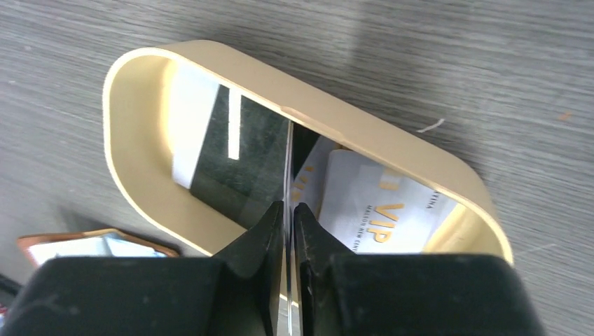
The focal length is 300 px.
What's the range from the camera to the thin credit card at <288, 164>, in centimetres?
15.1 centimetres

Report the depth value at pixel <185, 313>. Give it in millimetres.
31 millimetres

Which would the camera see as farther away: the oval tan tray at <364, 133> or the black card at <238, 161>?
The black card

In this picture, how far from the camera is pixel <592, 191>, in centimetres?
12.6 centimetres

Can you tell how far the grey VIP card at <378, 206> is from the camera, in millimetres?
144 millimetres

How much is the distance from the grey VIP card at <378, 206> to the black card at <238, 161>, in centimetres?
7.6 centimetres

